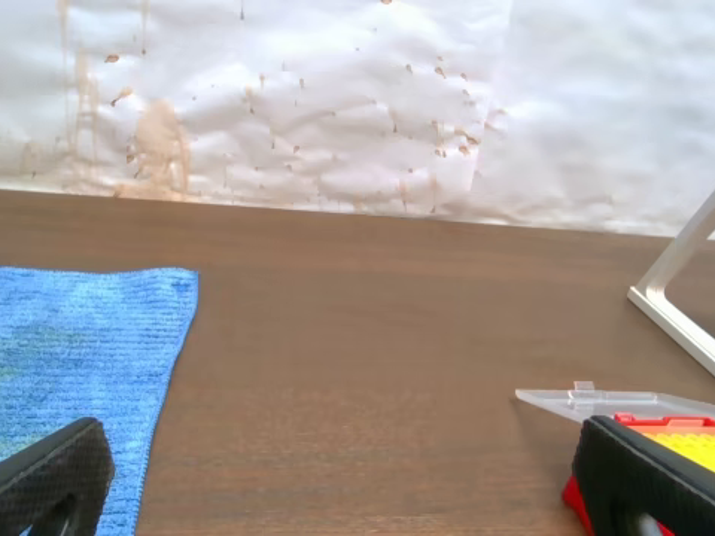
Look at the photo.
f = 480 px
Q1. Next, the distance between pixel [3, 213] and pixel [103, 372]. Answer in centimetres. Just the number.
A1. 30.4

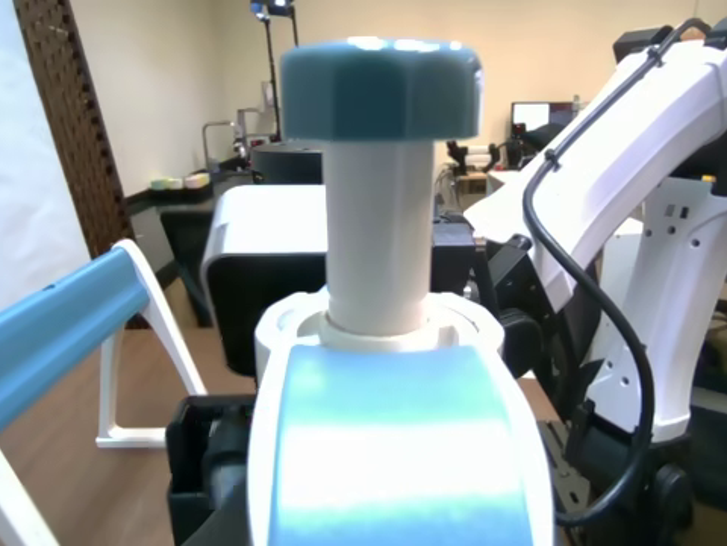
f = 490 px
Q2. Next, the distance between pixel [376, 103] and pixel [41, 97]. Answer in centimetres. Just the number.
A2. 103.0

